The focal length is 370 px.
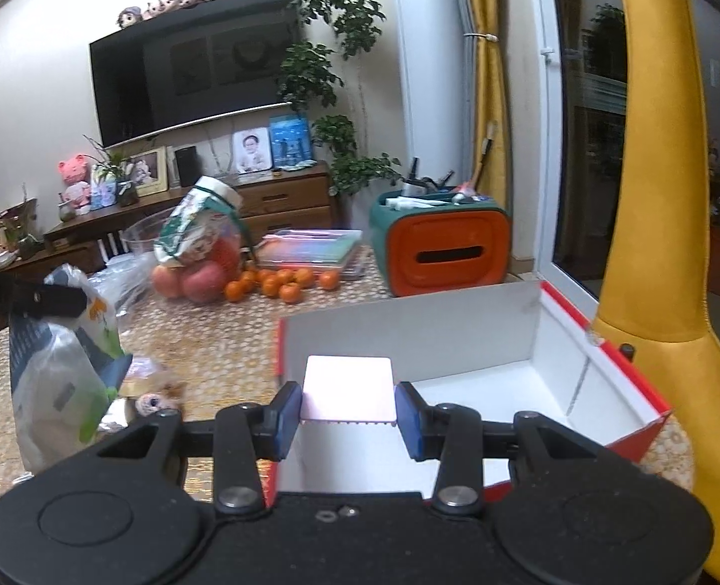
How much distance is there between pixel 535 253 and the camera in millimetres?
1589

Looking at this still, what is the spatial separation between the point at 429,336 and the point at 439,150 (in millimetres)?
1404

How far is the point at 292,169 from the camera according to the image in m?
1.754

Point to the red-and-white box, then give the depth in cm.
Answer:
[602,356], 26.7 cm

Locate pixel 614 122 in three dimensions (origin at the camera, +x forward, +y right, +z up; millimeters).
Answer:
(1334, 1211, 814)

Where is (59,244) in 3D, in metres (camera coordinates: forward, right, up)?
(1.626, -1.724, 0.292)

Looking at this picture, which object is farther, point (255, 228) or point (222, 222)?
point (255, 228)

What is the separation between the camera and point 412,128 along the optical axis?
5.333 ft

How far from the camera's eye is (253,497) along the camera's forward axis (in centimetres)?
5.4

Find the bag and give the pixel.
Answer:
(57, 360)

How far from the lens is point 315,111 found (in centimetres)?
175.4

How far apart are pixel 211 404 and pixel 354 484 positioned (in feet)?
0.658

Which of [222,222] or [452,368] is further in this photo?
[222,222]

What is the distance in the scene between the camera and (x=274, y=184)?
5.446 ft

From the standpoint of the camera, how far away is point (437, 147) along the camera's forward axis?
61.80 inches

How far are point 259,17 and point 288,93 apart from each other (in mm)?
499

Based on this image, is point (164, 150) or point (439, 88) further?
point (164, 150)

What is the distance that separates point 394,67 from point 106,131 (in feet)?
5.303

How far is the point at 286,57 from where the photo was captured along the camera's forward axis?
5.236ft
